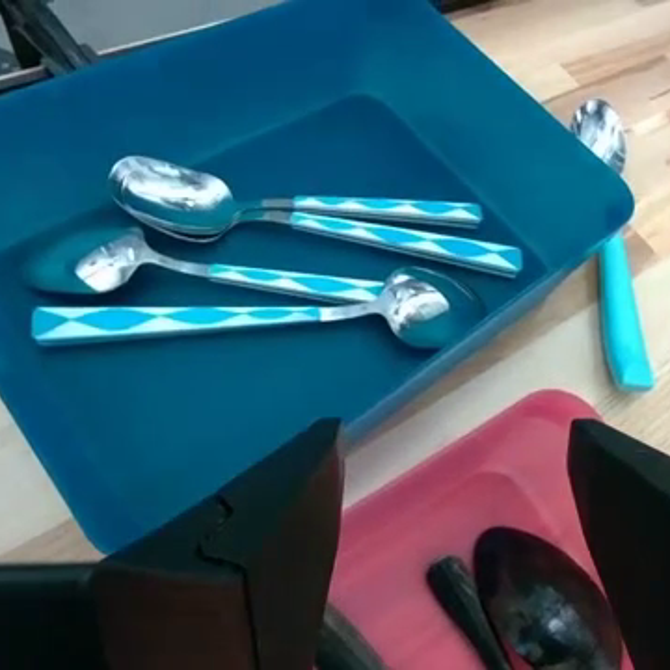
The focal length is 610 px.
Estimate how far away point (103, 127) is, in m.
0.270
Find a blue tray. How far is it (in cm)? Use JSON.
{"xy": [328, 95], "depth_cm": 34.8}
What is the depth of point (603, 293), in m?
0.322
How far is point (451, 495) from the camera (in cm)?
26.3
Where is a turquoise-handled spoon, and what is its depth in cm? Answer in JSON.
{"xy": [430, 309], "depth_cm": 29.0}
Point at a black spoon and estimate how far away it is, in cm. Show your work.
Pixel: (548, 605)
Edges: (503, 638), (585, 573)
Apparent span = √((585 - 503)² + (638 - 573)²) = 105 px
Actual span ≈ 4.1 cm
Depth = focal length · actual span / apparent span = 610 · 4.1 / 105 = 23.8 cm
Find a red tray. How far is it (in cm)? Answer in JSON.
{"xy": [494, 482], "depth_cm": 26.9}
